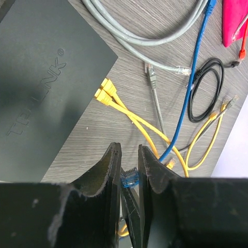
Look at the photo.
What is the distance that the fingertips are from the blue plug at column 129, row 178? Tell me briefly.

Measured from the fingertips, the blue plug at column 129, row 178 is 0.8 inches away.

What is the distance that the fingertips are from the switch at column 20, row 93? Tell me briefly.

Measured from the fingertips, the switch at column 20, row 93 is 3.8 inches away.

